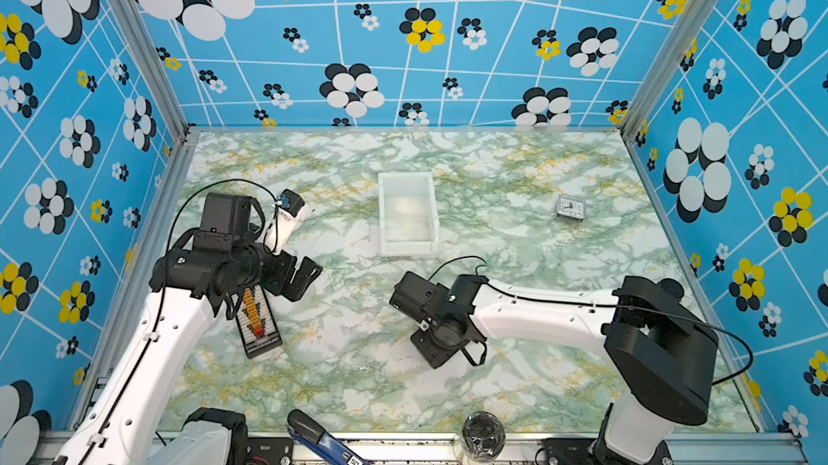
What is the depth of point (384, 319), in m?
0.907
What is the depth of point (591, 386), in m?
0.826
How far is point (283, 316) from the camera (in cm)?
91.0
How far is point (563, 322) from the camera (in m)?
0.512
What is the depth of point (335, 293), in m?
0.942
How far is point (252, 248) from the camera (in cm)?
66.5
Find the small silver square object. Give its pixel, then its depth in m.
(570, 207), 1.042 m
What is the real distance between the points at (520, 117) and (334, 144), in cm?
49.8
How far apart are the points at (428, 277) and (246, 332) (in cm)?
37.0
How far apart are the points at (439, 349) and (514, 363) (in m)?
0.182
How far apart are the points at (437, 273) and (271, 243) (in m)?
0.297
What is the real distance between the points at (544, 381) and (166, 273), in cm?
66.9
